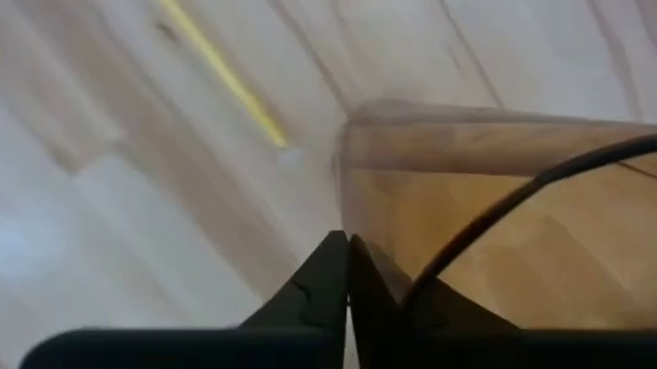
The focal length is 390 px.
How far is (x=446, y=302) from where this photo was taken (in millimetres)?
68

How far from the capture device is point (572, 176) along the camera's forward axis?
0.786 ft

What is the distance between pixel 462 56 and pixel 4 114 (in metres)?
0.260

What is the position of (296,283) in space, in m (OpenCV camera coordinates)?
(-0.006, 0.019, 0.074)

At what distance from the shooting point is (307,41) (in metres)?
0.208

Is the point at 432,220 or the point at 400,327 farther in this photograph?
the point at 432,220

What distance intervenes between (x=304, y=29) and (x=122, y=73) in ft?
0.340

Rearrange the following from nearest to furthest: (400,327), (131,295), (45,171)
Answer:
1. (400,327)
2. (45,171)
3. (131,295)

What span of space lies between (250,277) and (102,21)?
0.168 m

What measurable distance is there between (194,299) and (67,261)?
8.5cm

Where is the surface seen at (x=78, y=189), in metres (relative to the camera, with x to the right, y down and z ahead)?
(-0.151, 0.003, 0.233)

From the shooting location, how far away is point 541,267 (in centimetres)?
24.6

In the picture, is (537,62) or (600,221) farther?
(600,221)

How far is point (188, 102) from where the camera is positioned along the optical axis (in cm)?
21.8

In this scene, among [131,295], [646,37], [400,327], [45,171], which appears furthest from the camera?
[131,295]

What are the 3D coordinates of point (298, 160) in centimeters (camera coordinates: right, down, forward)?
(-1.8, -1.4, 22.7)

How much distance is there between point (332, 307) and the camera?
2.57 inches

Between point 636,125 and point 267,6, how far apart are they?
0.696 ft

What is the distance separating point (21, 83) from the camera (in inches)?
8.50

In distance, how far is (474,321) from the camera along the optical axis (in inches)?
2.43

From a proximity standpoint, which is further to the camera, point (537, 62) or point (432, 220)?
point (432, 220)

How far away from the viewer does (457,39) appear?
0.207 metres

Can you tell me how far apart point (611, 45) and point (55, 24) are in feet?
0.972
